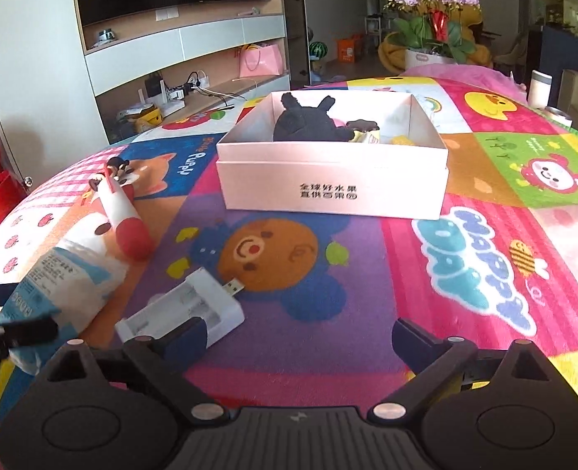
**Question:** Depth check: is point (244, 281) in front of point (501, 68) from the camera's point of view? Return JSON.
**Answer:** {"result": true}

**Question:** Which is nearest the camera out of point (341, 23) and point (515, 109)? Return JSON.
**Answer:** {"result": "point (515, 109)"}

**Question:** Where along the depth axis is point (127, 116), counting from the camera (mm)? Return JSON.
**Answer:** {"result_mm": 1326}

